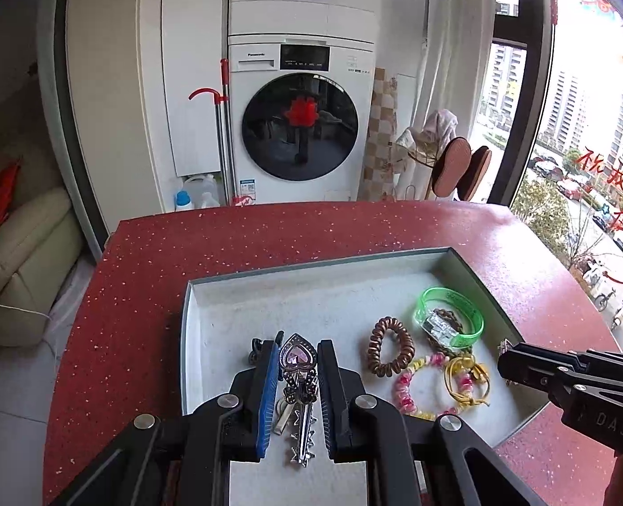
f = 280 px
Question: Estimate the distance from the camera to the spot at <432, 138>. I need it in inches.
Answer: Approx. 37.5 inches.

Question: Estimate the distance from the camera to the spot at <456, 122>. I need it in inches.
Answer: Approx. 35.6 inches.

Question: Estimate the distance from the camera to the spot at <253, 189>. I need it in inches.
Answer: Approx. 48.9 inches.

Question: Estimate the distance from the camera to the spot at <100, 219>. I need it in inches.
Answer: Approx. 32.2 inches.

